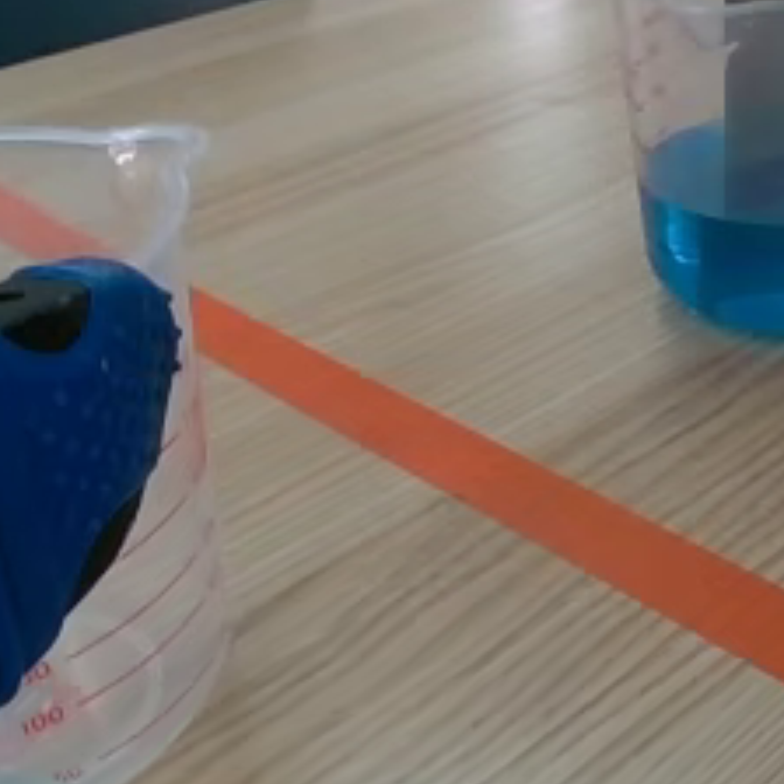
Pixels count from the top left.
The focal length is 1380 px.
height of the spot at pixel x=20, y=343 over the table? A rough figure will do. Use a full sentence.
The spot at pixel x=20, y=343 is 0.12 m above the table.

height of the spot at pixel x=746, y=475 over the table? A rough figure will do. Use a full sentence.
Relative to the table, the height of the spot at pixel x=746, y=475 is 0.00 m.

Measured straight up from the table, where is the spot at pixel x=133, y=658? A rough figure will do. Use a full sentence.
Measured up from the table, the spot at pixel x=133, y=658 is at 0.02 m.

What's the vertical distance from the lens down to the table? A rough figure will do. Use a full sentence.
The camera is 0.16 m above the table.

